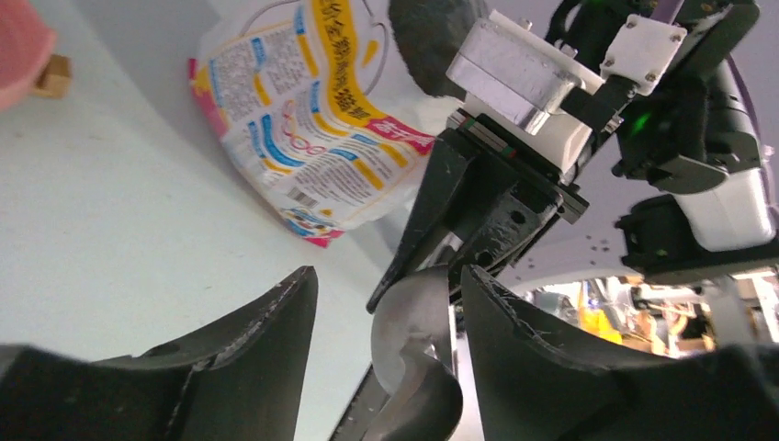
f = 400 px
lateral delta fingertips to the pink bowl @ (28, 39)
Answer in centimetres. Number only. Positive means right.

-30.2

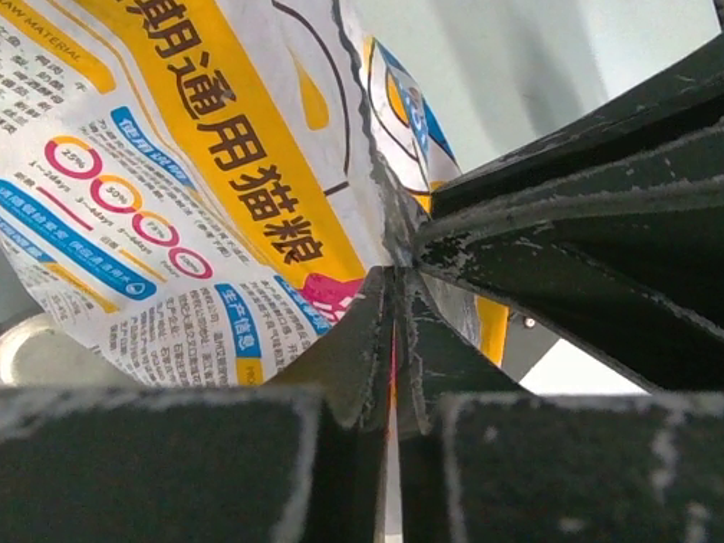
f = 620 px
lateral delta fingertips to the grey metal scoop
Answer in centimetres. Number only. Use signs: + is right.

-20.3

